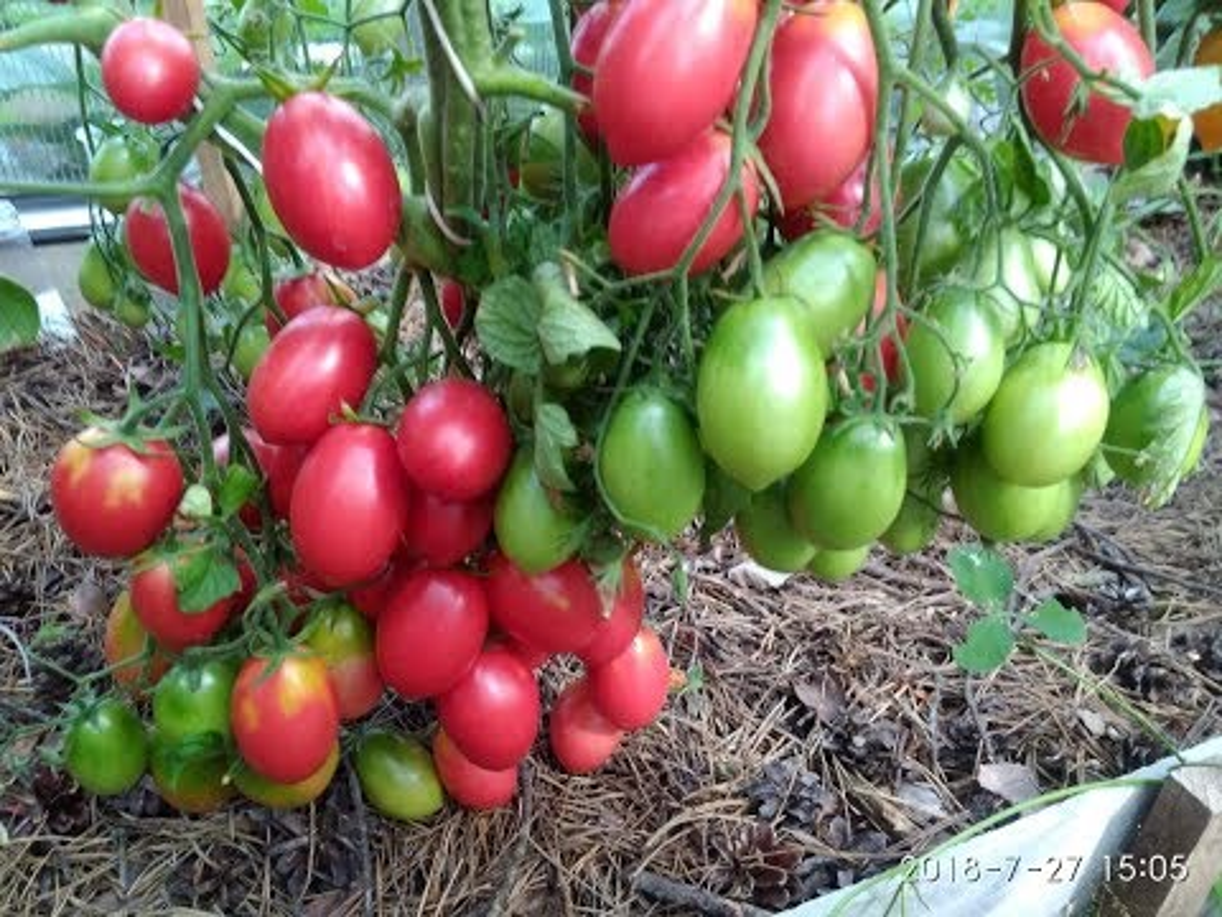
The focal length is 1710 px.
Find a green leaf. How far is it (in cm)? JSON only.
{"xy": [568, 322], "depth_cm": 52.4}
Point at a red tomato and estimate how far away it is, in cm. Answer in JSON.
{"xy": [332, 179], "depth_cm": 55.4}
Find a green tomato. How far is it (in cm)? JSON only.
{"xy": [759, 390], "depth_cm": 50.5}
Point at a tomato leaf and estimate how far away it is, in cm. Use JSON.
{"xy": [510, 324], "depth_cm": 56.3}
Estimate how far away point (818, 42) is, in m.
0.51
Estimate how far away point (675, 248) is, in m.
0.51
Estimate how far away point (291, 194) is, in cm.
55.8
